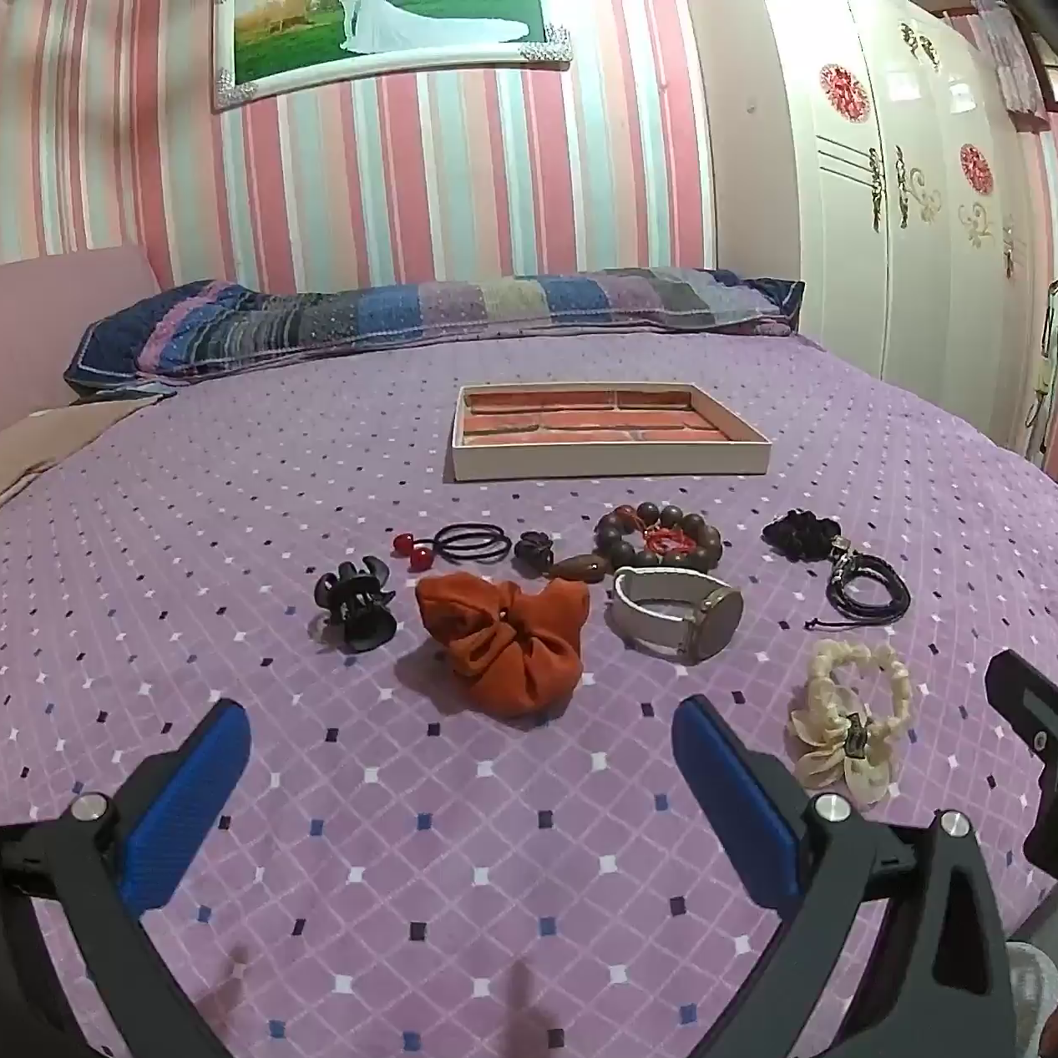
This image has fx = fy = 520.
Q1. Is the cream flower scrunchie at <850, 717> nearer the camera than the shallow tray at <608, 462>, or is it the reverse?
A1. the cream flower scrunchie

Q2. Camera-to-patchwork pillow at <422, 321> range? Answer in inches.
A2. approximately 48.1 in

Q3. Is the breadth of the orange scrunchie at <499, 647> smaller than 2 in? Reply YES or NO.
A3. NO

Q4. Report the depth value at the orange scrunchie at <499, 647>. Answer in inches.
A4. approximately 9.7 in

